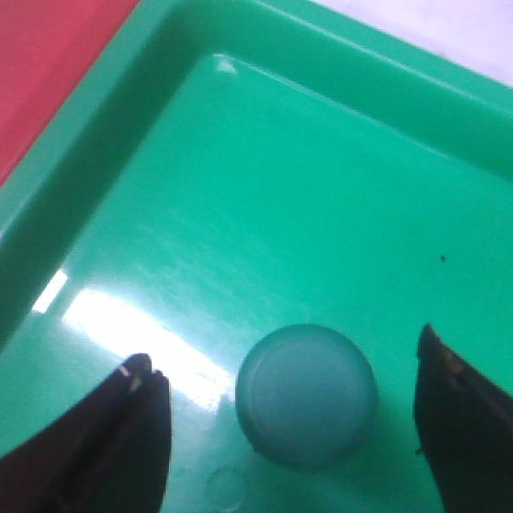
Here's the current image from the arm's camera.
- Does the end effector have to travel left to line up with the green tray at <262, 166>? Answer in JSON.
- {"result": true}
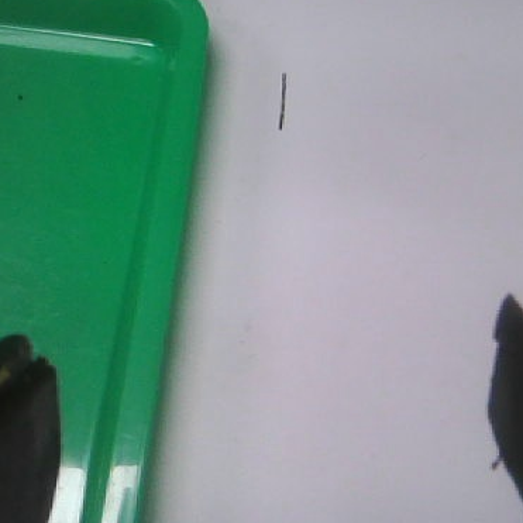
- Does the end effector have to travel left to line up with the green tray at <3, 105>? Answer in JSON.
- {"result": true}
